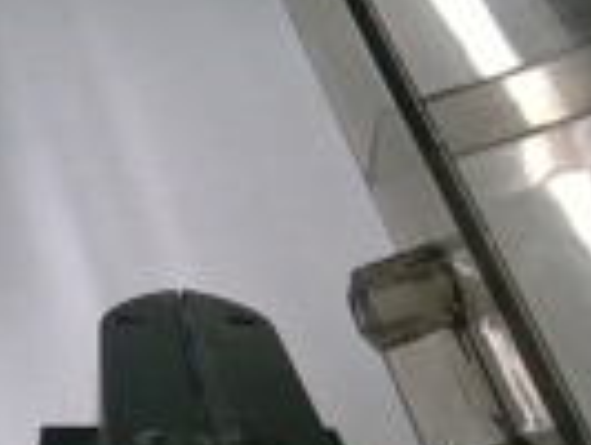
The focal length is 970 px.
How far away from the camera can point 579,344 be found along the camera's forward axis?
0.209 metres

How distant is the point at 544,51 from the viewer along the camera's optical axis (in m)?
0.245

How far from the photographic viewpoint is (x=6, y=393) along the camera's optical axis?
0.640 ft

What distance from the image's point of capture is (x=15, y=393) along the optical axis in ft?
0.640

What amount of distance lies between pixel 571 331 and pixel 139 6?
127 mm

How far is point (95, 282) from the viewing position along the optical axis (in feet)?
0.686

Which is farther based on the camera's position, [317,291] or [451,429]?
[317,291]

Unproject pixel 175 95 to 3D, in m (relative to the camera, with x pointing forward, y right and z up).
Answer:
(0.234, -0.029, 0.030)

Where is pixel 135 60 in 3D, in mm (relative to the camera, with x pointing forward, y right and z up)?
(239, -40, 40)

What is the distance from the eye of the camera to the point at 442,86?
0.239 meters

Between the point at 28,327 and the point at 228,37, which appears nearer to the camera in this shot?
the point at 28,327

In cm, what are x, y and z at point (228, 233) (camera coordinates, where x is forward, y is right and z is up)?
(21.7, -1.5, -0.3)

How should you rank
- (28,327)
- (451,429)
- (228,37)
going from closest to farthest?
(451,429) → (28,327) → (228,37)

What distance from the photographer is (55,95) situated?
0.232m

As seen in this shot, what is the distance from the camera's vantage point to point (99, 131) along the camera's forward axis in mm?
228

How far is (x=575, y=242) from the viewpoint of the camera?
22.0 centimetres

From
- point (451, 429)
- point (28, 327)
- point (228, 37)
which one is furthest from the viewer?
point (228, 37)

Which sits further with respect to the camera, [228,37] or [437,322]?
[228,37]

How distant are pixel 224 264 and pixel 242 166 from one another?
0.99 inches

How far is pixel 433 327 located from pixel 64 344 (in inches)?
4.18

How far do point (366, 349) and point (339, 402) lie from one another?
0.013 metres

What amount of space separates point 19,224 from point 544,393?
0.139 metres

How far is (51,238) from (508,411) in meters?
0.129
